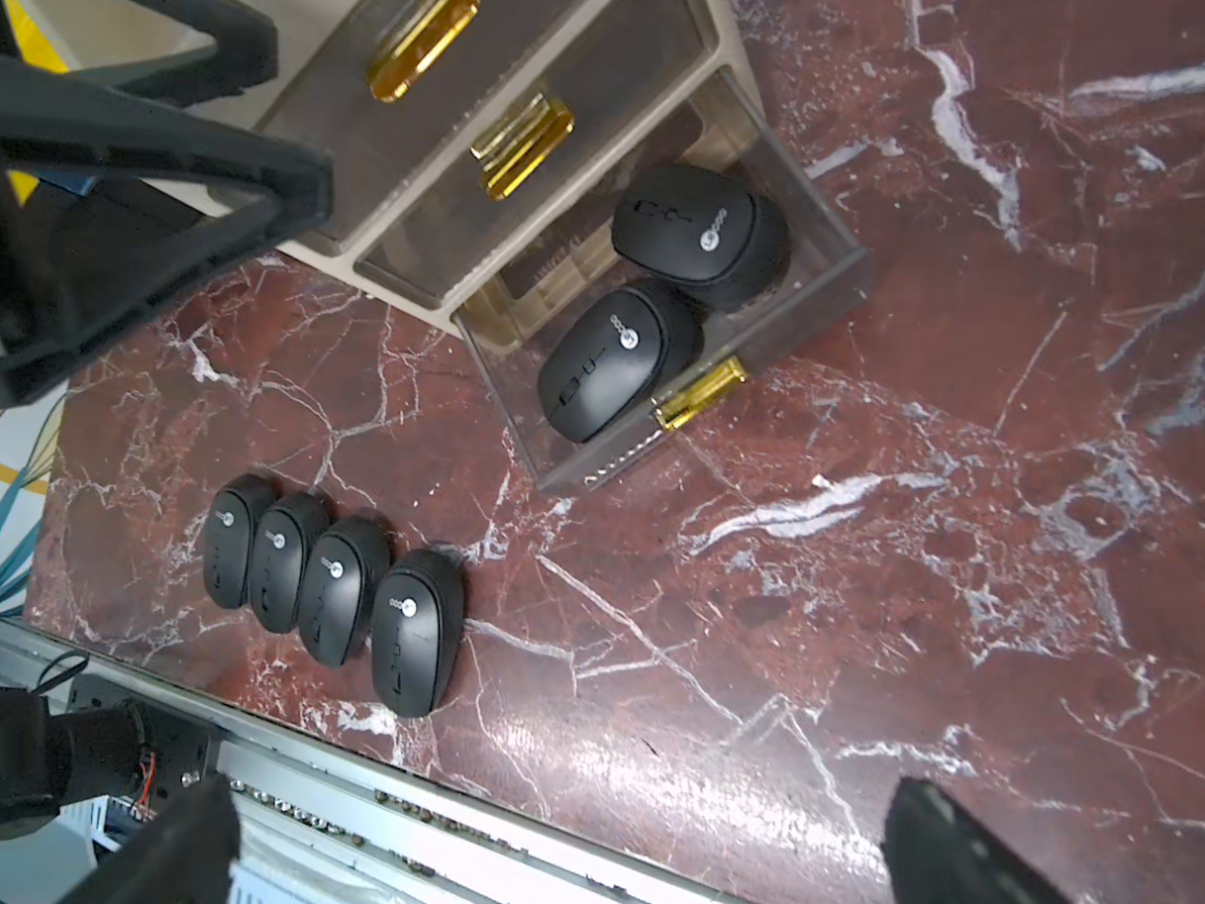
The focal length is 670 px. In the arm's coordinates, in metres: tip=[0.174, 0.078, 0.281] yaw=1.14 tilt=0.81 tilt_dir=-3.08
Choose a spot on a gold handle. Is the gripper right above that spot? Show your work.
Gold handle: at (443, 14)
Going straight down, the gripper lands at: (800, 659)
Offset right in the picture ≈ -0.077 m
Offset up in the picture ≈ 0.211 m
Picture right, in the arm's axes = (cos(yaw), sin(yaw)) = (cos(1.14), sin(1.14)) = (0.418, 0.909)
Picture up, in the arm's axes = (-sin(yaw), cos(yaw)) = (-0.909, 0.418)
Move = offset right * picture right + offset up * picture up = -0.077 * (0.418, 0.909) + 0.211 * (-0.909, 0.418) = (-0.224, 0.018) m
New position = tip + move = (0.174, 0.078) + (-0.224, 0.018) = (-0.050, 0.096) m
Length of the move = sqrt((-0.224)^2 + 0.018^2) = 0.225 m
Lined up (within 0.02 m)? 0.225 >= 0.02, so no
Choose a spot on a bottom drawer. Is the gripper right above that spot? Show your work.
Bottom drawer: at (522, 311)
Going straight down, the gripper lands at: (800, 659)
Offset right in the picture ≈ -0.162 m
Offset up in the picture ≈ 0.202 m
Picture right, in the arm's axes = (cos(yaw), sin(yaw)) = (cos(1.14), sin(1.14)) = (0.418, 0.909)
Picture up, in the arm's axes = (-sin(yaw), cos(yaw)) = (-0.909, 0.418)
Move = offset right * picture right + offset up * picture up = -0.162 * (0.418, 0.909) + 0.202 * (-0.909, 0.418) = (-0.251, -0.063) m
New position = tip + move = (0.174, 0.078) + (-0.251, -0.063) = (-0.077, 0.015) m
Length of the move = sqrt((-0.251)^2 + (-0.063)^2) = 0.259 m
Lined up (within 0.02 m)? 0.259 >= 0.02, so no
